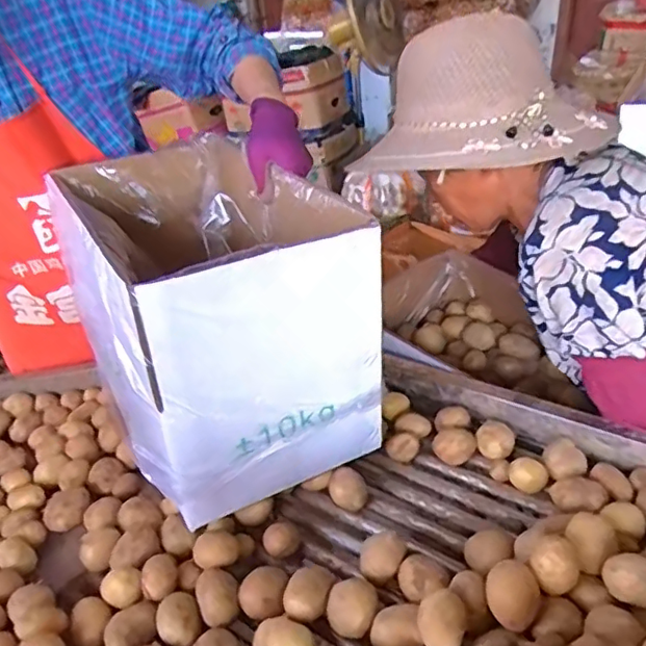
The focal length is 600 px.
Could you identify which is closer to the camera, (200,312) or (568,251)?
(200,312)

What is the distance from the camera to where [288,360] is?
1.999ft

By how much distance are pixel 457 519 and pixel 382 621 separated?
169 mm

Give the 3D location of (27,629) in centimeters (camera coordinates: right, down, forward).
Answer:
(-28.4, 29.5, 57.6)

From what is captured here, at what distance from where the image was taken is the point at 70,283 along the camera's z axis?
3.128 ft

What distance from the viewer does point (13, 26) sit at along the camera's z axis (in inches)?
34.30

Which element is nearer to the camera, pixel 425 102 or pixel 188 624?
pixel 188 624

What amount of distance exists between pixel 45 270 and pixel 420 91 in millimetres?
623

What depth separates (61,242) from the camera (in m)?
0.95

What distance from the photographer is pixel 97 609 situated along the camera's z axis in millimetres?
615

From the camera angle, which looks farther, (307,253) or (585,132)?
(585,132)

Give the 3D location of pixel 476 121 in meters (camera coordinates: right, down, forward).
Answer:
(0.181, -0.236, 0.708)

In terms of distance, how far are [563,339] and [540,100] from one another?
26.7 cm

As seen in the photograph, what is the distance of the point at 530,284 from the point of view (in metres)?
0.68

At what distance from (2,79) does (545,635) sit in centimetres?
97.7

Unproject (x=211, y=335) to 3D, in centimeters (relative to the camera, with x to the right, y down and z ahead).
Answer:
(-10.2, 1.2, 55.5)

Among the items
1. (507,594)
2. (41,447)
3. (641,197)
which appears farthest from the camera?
(41,447)

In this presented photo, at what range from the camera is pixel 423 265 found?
1066 mm

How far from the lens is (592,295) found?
24.39 inches

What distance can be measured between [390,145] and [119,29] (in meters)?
0.43

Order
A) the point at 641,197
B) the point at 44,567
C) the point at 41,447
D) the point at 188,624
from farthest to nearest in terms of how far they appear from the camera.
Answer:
the point at 41,447 > the point at 44,567 > the point at 641,197 > the point at 188,624

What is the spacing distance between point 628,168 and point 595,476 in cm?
34.8

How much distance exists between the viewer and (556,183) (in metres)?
0.68
